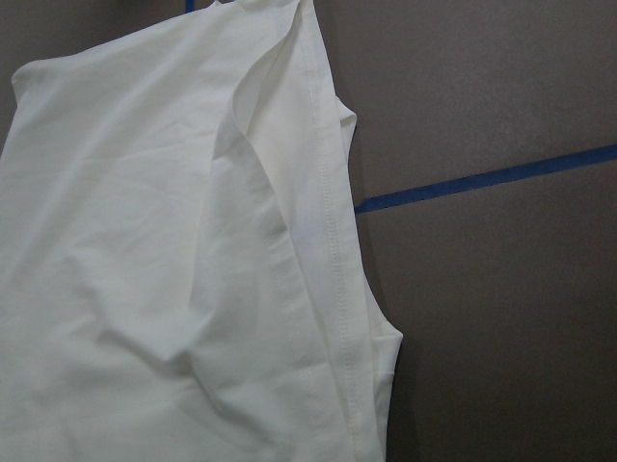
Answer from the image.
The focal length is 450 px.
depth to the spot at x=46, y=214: 39.4 centimeters.
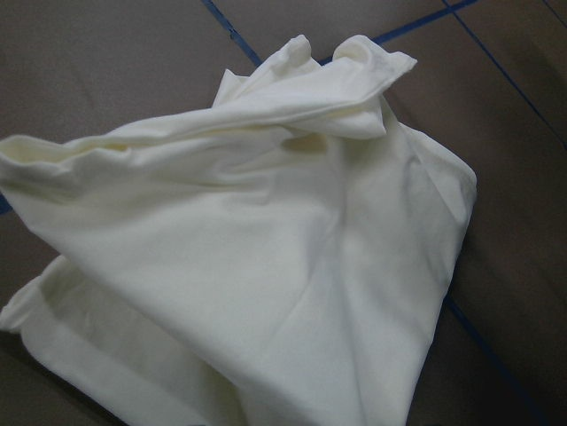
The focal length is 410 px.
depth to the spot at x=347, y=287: 27.2 centimeters.
